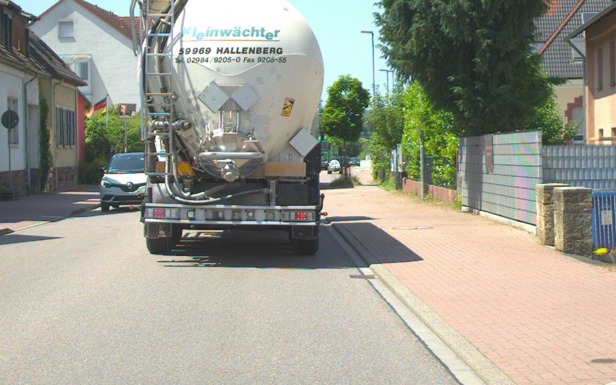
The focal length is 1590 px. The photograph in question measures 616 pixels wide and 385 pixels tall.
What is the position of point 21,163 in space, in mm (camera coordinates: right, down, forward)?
(-9557, -951, 52727)

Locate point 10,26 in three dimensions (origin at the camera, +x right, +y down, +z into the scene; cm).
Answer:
(-1002, -555, 5332)

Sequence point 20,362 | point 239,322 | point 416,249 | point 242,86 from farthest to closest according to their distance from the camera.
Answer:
point 416,249
point 242,86
point 239,322
point 20,362

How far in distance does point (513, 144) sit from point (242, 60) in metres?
12.7

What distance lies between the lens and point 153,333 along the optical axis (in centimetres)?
1310

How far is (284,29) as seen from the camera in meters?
20.5

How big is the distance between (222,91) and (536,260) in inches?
188

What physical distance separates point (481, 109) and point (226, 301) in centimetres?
1967

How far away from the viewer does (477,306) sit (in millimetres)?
15438

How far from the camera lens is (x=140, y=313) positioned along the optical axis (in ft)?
48.5

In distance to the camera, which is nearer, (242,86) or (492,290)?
(492,290)

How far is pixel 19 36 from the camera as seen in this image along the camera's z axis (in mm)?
53586

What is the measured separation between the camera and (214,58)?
2040 cm

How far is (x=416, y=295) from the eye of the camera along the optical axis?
655 inches

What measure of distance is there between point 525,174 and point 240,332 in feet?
58.0

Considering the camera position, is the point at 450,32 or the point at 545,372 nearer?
the point at 545,372

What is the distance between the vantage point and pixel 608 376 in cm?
1034

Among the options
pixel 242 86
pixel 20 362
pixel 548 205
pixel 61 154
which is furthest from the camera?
pixel 61 154

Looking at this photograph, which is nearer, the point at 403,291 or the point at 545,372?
the point at 545,372

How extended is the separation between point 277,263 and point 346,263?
3.12 feet

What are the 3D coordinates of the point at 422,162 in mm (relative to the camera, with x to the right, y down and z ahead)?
(4142, -1094, 57583)

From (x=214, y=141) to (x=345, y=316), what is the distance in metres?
6.23

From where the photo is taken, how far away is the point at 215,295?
54.6 ft
